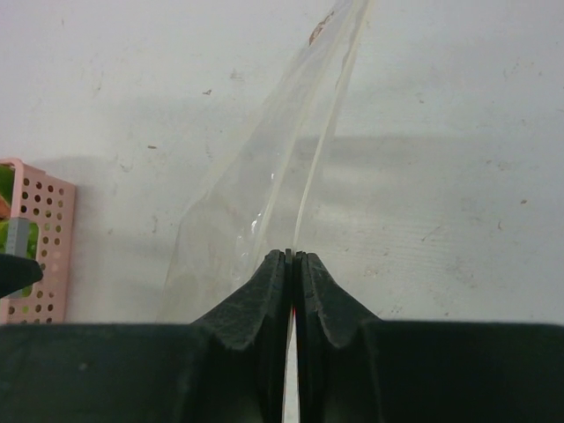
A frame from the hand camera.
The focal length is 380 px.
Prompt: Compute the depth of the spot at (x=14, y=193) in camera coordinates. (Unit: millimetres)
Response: 398 mm

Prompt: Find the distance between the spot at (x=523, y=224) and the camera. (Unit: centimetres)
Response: 32.1 cm

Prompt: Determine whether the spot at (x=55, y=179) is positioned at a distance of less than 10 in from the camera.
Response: no

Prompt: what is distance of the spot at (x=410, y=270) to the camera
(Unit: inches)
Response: 13.5 in

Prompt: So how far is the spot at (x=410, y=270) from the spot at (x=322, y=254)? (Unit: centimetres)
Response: 8.3 cm

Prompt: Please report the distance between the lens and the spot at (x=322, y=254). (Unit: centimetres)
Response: 37.2 cm

